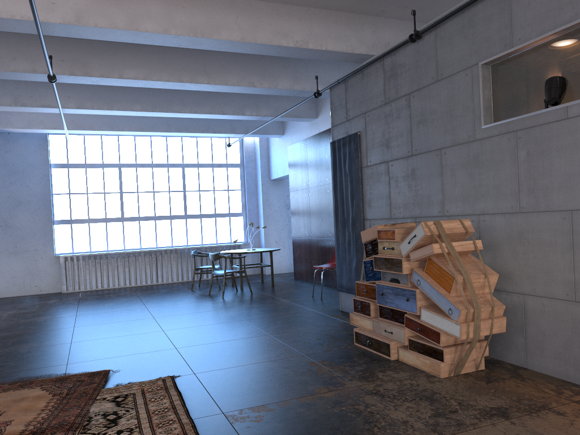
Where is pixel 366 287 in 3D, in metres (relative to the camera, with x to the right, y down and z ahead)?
(0.59, 0.63, 5.38)

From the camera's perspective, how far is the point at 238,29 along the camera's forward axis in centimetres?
579

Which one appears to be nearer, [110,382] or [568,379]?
[568,379]

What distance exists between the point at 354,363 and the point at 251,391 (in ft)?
3.55

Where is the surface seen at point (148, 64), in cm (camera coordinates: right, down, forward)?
(-232, -234, 714)

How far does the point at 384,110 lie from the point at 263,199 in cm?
746

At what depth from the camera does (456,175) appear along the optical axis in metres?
4.98

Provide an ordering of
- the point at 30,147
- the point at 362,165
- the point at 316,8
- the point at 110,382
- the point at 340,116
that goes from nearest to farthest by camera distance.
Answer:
the point at 110,382, the point at 316,8, the point at 362,165, the point at 340,116, the point at 30,147

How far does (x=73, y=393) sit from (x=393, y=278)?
2.98 m

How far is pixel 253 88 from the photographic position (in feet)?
25.7

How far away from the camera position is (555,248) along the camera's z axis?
396 centimetres

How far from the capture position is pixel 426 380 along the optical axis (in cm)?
410

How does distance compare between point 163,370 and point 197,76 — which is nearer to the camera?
point 163,370

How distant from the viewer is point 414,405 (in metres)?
3.58

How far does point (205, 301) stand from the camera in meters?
9.11

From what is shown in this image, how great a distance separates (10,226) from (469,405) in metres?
11.1

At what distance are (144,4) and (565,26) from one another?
413 cm

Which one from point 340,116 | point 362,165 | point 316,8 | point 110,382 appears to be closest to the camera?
point 110,382

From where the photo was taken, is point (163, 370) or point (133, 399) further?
point (163, 370)

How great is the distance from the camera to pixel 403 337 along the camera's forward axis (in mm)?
4621

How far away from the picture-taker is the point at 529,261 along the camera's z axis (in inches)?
166

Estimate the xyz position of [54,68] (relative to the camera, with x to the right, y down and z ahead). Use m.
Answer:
(-3.41, -2.12, 6.65)

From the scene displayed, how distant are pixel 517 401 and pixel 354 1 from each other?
4776 mm
